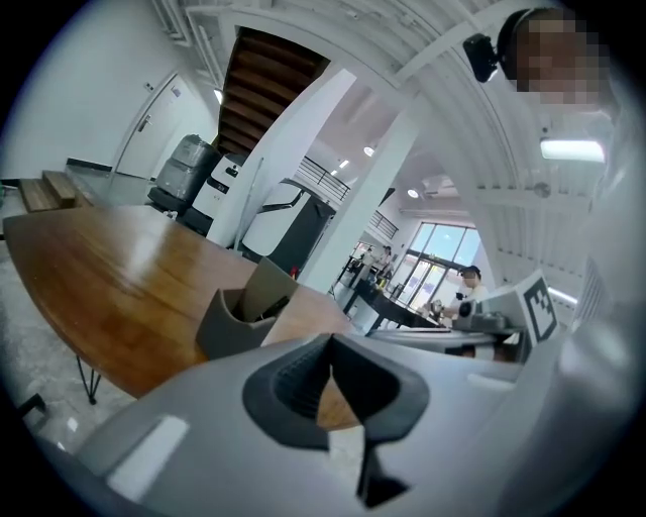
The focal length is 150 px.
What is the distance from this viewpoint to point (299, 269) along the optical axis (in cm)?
149.3

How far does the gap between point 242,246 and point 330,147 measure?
617.2 cm

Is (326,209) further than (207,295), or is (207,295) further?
(326,209)

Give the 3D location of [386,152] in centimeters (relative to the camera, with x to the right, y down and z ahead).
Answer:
(49.3, -86.1, 104.2)

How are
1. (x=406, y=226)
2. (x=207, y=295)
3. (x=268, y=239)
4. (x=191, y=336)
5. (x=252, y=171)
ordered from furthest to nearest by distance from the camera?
1. (x=406, y=226)
2. (x=268, y=239)
3. (x=252, y=171)
4. (x=207, y=295)
5. (x=191, y=336)

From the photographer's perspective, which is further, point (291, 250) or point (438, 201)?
point (438, 201)

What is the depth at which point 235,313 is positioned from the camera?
22.4 cm

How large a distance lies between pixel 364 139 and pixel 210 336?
6.511m

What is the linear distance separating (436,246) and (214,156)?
7692mm

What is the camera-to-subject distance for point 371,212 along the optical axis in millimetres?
1125

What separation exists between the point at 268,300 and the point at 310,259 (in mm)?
1085

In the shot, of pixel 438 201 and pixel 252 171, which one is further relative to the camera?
pixel 438 201

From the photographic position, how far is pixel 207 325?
0.179m

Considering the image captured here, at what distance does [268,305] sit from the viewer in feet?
0.691

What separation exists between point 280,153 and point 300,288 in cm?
144.1

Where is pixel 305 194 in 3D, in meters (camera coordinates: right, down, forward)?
(-0.192, -0.620, 1.389)

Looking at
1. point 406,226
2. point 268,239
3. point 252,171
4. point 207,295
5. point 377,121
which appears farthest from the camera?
point 406,226

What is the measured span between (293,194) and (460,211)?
20.522 ft

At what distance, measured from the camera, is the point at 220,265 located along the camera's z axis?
1.443ft

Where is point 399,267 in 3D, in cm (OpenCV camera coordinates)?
(368.9, 41.6, 716.2)

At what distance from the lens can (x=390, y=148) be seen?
1042 millimetres

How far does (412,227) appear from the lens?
7017mm

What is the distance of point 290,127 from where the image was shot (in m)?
1.087
